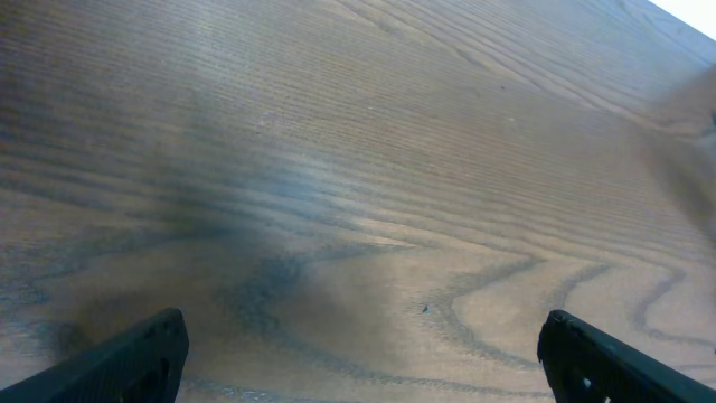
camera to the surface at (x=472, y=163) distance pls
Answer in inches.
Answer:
10.7
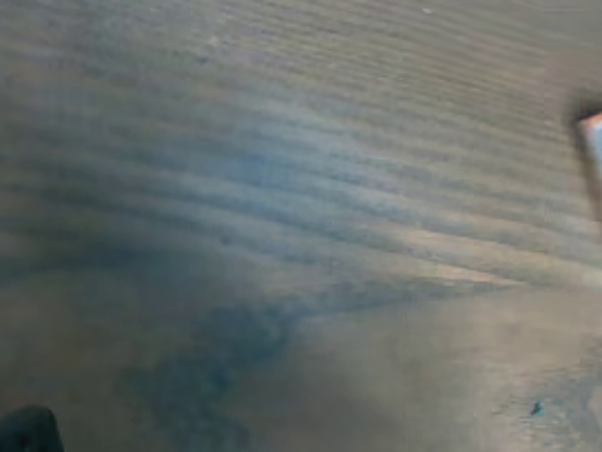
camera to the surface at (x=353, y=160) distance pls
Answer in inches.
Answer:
8.3
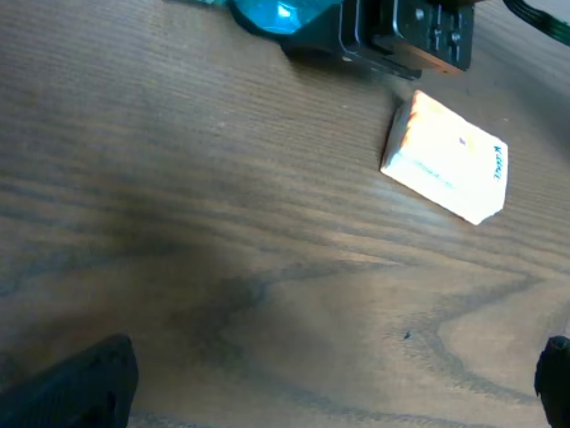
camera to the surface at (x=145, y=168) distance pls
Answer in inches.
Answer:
7.4
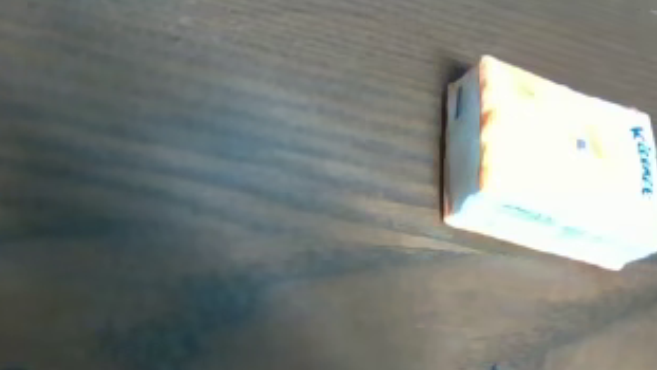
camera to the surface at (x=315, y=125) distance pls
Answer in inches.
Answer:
8.4
